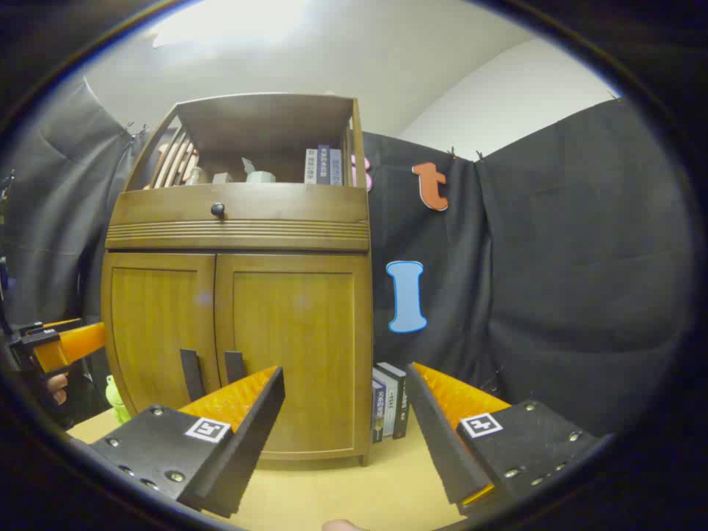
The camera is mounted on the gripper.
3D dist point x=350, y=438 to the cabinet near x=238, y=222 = 21.5 inches
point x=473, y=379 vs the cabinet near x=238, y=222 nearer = the cabinet near x=238, y=222
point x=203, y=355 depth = 13.0 inches
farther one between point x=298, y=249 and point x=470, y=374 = point x=470, y=374
